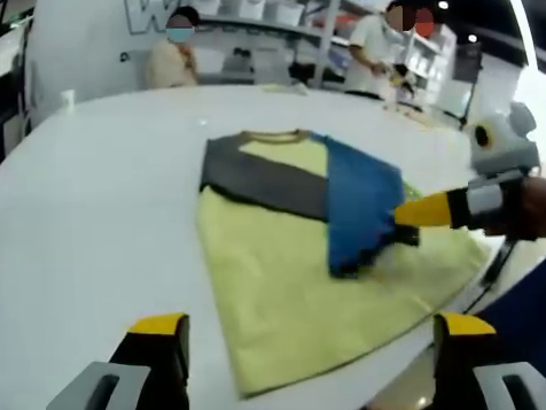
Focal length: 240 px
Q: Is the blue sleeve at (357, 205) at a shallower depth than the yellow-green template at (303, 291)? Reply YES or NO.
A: NO
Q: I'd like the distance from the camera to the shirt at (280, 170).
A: 36.9 centimetres
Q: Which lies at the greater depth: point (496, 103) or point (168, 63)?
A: Point (496, 103)
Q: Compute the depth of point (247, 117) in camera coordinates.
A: 61.8 centimetres
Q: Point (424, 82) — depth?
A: 350.9 centimetres
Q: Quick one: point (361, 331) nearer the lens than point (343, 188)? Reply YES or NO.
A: YES
